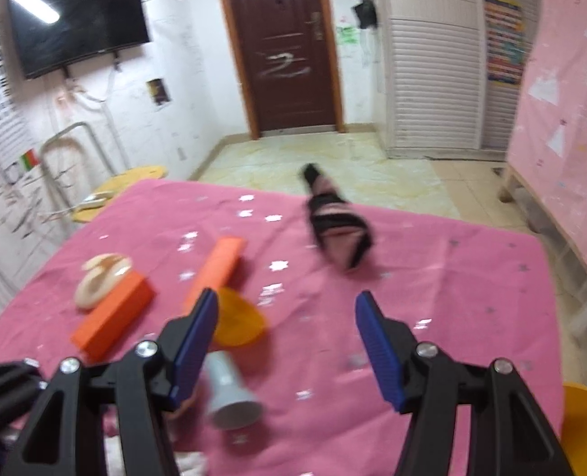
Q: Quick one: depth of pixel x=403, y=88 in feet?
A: 5.1 feet
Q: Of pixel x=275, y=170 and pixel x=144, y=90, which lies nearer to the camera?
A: Pixel x=144, y=90
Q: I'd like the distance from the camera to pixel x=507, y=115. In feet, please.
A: 5.0 feet
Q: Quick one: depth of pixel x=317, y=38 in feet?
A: 6.2 feet
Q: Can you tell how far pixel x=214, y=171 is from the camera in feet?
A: 7.1 feet
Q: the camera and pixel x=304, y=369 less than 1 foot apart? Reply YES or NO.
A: YES
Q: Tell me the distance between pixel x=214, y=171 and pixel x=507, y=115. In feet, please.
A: 8.0 feet
